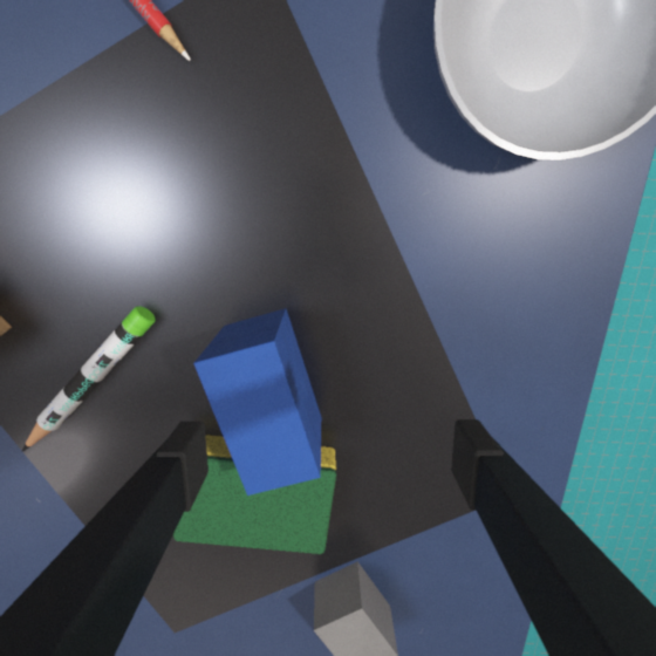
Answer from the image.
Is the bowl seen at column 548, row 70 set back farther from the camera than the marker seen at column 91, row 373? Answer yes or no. no
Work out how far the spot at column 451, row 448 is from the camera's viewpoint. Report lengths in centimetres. 31.7
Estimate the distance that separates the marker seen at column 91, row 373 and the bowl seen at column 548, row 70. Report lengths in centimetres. 34.3
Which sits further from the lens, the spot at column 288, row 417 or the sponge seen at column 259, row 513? sponge seen at column 259, row 513
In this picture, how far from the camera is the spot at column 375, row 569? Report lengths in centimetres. 35.1
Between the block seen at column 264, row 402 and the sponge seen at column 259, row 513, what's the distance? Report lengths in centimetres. 11.6
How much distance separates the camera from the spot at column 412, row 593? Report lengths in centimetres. 35.9
